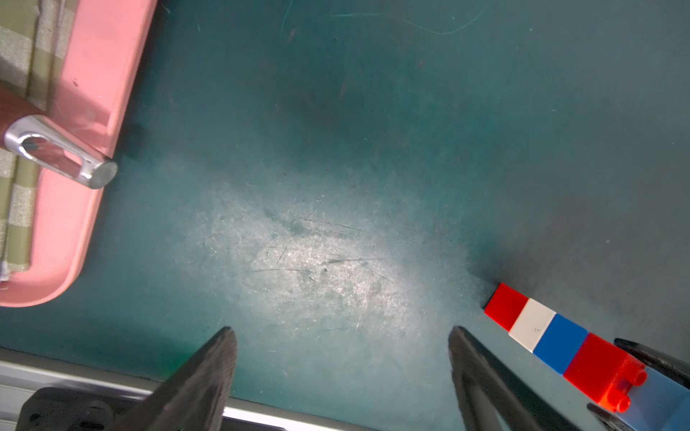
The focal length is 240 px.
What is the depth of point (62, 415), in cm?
16.8
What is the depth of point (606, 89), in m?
0.192
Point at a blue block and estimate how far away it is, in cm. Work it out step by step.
Position in the image: (559, 343)
Edges: (547, 364), (573, 322)
Size in pixels = sqrt((573 - 547)**2 + (364 - 322)**2) = 49 px
Real size ~ 3.2 cm
Depth = focal length * real size / size in pixels = 240 * 3.2 / 49 = 15.7 cm
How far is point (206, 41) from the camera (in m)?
0.142
